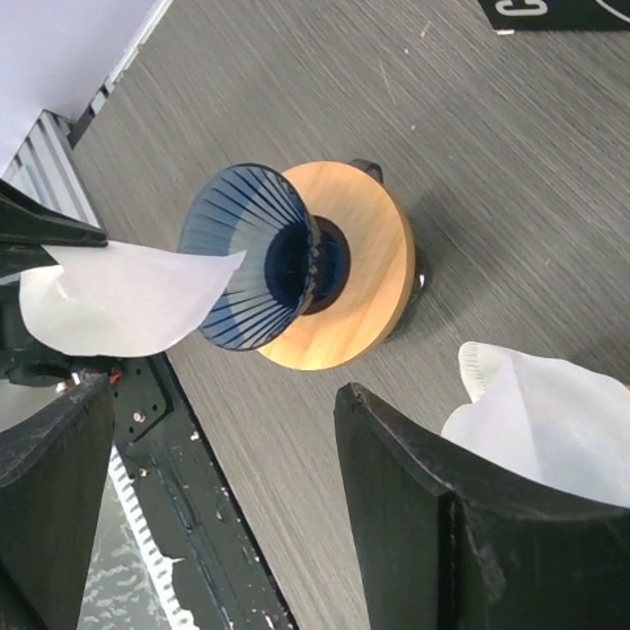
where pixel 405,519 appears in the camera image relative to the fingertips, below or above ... below
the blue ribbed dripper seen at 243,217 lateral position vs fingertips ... 0.9 cm to the right
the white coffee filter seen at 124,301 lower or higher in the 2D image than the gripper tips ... higher
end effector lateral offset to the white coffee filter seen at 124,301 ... 4.3 cm to the left
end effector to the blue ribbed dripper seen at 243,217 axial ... 16.3 cm
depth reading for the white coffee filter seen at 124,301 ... 24.1 cm
